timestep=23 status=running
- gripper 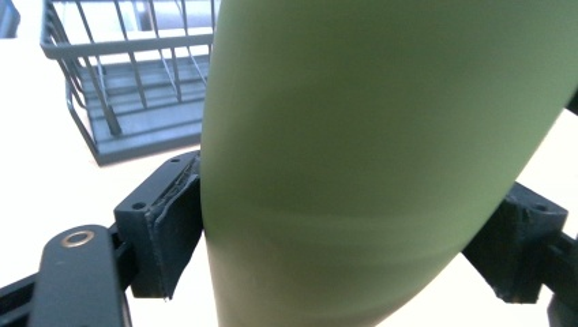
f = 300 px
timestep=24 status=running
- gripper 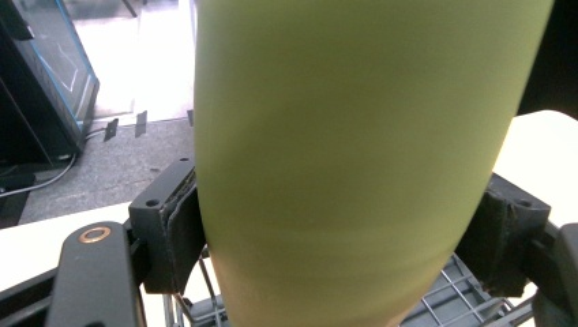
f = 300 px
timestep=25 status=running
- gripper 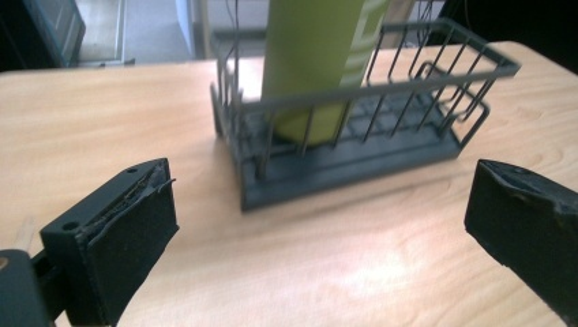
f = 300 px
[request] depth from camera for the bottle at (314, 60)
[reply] 19.2 centimeters
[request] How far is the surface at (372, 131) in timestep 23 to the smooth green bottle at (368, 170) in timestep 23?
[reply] 0.7 centimeters
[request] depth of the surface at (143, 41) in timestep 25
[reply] 168.2 centimeters
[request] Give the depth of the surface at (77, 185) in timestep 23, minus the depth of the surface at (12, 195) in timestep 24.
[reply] -89.5 centimeters
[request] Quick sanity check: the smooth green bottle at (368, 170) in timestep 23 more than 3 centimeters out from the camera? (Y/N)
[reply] Y
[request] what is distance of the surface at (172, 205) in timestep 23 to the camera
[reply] 7.2 centimeters
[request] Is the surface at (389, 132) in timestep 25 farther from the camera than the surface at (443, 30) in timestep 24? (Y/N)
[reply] Y
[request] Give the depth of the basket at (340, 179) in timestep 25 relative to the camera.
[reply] 24.6 centimeters
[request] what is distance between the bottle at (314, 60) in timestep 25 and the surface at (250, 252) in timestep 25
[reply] 13.8 centimeters
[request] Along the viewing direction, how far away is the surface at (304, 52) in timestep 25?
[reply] 19.0 centimeters
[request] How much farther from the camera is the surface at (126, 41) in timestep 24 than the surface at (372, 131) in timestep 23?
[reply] 210.9 centimeters
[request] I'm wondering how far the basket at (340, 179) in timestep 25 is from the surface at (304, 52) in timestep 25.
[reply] 10.6 centimeters
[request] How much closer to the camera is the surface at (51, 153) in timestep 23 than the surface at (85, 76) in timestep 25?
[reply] 7.6 centimeters
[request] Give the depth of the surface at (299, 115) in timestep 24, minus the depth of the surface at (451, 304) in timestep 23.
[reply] -15.8 centimeters
